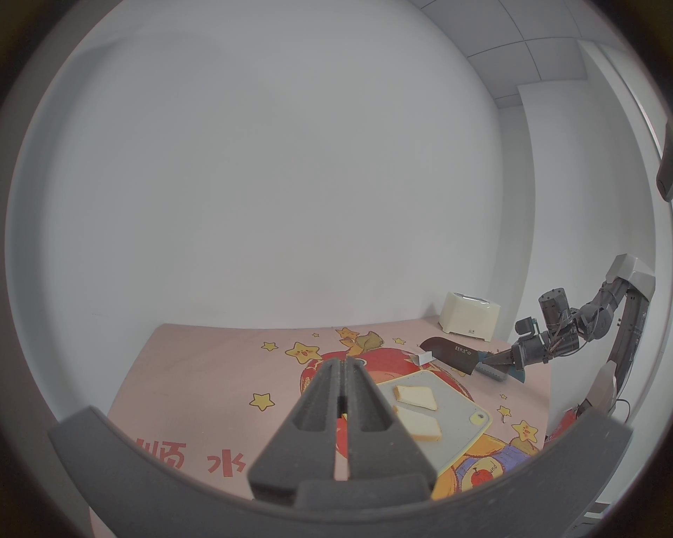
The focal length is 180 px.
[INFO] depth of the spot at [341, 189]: 20 inches
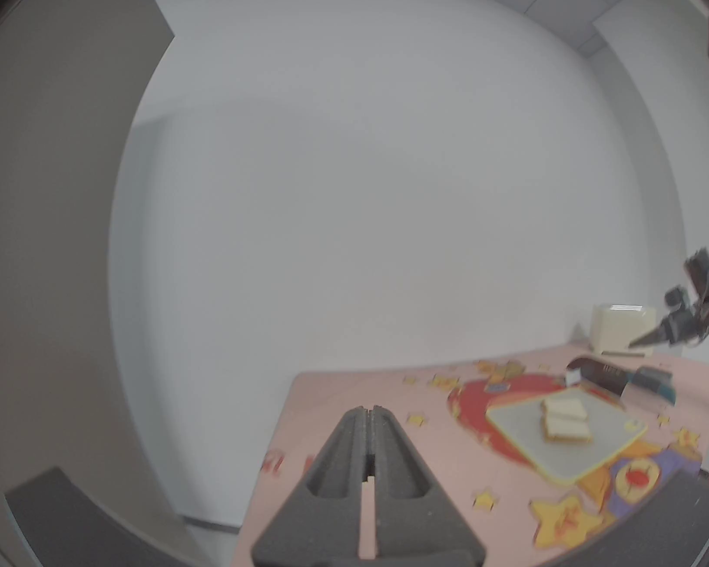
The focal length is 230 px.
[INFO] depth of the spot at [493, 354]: 24 inches
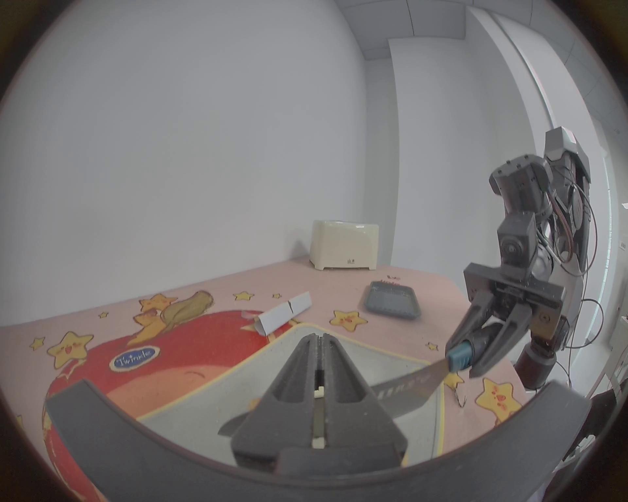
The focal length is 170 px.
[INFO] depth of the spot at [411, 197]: 46 inches
